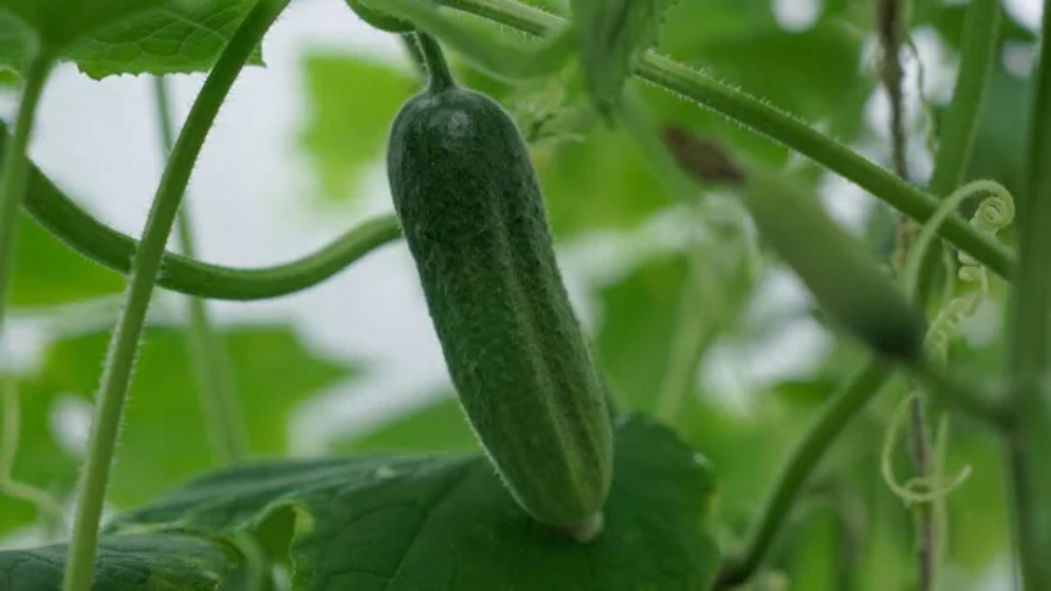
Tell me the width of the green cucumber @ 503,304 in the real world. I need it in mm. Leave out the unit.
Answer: 31
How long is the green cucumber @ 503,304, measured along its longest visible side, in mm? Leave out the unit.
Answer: 116
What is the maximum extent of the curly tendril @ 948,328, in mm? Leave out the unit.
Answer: 87
